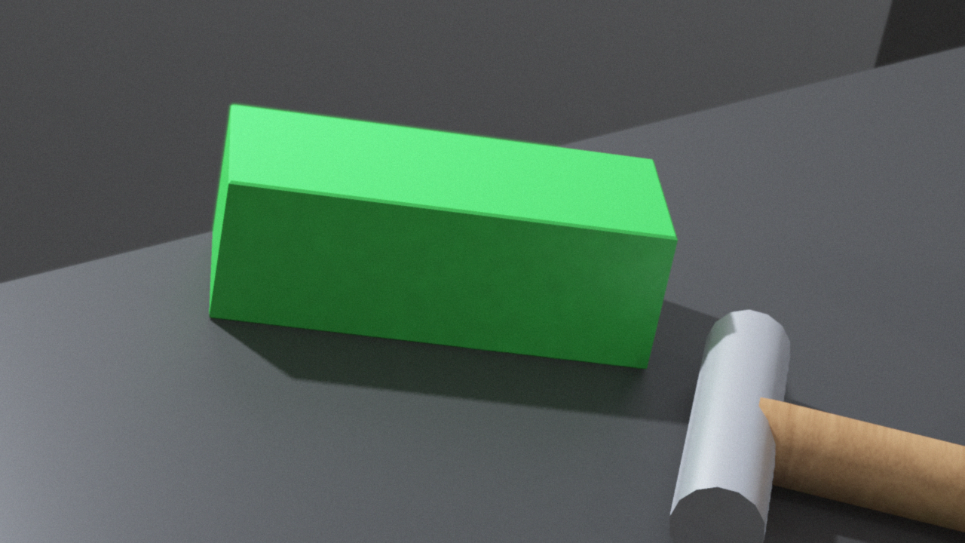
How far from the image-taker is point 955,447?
74.3 centimetres

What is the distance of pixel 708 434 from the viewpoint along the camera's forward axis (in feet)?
2.382

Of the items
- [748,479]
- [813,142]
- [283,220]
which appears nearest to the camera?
[748,479]

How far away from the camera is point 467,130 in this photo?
106.76 inches

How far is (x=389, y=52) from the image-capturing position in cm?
286.2

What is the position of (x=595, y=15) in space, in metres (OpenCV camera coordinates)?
(0.138, -0.312, 3.077)

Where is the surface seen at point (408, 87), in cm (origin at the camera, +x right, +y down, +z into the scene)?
(-8.2, -20.2, 278.4)

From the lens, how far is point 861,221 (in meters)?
0.932

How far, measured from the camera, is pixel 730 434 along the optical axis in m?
0.724

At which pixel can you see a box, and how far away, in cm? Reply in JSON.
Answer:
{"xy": [439, 238], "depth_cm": 77.5}

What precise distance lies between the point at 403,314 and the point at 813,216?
8.12 inches

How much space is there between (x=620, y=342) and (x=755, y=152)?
196 millimetres

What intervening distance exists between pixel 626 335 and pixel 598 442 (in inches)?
1.96

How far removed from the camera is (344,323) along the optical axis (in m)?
0.787

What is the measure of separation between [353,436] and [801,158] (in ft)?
0.983

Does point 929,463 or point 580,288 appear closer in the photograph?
point 929,463

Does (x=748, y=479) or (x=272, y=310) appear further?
(x=272, y=310)

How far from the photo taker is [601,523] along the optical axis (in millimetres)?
720
